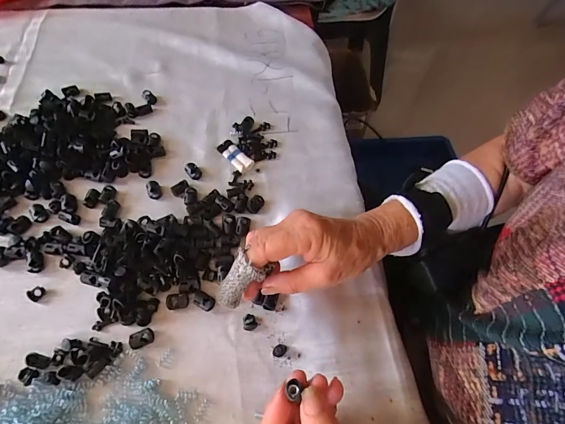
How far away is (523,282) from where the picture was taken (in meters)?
0.242

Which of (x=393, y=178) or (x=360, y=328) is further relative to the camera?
(x=393, y=178)

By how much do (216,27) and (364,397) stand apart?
0.514 m

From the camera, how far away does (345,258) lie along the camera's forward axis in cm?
27.5

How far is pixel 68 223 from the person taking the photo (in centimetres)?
34.9

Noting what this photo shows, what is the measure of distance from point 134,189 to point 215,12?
32.2cm

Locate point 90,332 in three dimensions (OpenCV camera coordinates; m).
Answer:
(-0.169, 0.106, 0.302)

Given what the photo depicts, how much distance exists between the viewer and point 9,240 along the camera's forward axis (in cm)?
33.4

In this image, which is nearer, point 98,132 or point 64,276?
point 64,276

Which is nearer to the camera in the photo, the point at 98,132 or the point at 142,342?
the point at 142,342

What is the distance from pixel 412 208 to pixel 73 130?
14.82 inches

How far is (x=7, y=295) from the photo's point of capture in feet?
1.043

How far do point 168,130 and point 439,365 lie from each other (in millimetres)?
386

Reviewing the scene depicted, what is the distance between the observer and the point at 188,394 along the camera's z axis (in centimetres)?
28.4

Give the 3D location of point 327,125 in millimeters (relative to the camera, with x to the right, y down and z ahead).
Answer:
(57, -108, 432)

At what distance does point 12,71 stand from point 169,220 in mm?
333

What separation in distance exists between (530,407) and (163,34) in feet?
1.936

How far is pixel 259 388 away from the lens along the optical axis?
291 mm

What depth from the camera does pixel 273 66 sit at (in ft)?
1.546

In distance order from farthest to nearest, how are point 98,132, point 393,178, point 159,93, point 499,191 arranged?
point 393,178 → point 159,93 → point 98,132 → point 499,191

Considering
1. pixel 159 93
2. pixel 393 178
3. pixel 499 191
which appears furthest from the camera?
pixel 393 178

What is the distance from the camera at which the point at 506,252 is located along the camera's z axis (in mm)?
274

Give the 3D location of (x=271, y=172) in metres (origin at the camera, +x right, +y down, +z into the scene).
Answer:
(-0.013, -0.046, 0.397)
